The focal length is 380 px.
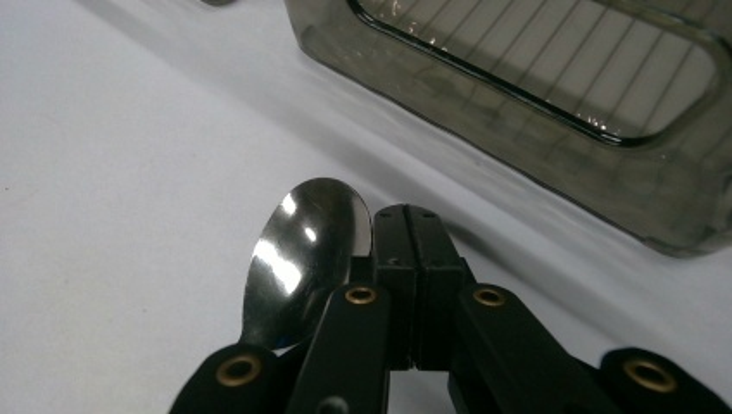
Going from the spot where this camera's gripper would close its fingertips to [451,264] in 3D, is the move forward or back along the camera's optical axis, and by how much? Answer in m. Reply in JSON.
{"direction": "back", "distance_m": 0.039}

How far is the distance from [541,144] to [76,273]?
0.145m

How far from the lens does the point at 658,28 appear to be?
5.24 inches

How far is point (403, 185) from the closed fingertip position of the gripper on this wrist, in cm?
1.6

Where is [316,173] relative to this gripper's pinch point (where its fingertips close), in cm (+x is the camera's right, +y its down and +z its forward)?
(-2.5, -1.8, 1.2)

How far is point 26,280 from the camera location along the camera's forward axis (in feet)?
0.390

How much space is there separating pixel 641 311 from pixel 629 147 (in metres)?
0.046

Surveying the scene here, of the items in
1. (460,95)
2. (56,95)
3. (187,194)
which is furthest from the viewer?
(56,95)

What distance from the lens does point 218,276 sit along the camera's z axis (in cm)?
11.4

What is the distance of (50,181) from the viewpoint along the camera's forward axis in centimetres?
13.2

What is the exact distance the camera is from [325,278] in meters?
0.079

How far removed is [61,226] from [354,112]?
106mm

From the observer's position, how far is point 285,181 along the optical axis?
0.407 feet

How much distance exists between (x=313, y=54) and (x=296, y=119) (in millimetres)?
27

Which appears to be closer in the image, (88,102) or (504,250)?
(504,250)

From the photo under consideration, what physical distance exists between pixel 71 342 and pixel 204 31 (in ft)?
0.398

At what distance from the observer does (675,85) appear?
0.124 m

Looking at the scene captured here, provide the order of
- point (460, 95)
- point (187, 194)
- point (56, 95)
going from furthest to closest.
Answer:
1. point (56, 95)
2. point (187, 194)
3. point (460, 95)

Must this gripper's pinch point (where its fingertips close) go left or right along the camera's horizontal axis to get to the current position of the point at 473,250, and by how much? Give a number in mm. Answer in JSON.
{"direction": "right", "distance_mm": 23}

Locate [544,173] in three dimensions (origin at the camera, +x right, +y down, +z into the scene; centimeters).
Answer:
(5.3, -1.0, 11.0)

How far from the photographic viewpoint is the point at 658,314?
0.098m

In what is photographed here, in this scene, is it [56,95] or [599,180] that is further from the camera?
[56,95]

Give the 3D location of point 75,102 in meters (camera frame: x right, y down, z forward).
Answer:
(-0.113, -0.041, 0.144)

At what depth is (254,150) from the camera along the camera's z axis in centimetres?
12.9

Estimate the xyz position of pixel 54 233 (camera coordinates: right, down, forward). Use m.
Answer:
(-0.104, 0.009, 0.124)

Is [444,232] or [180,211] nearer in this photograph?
[444,232]
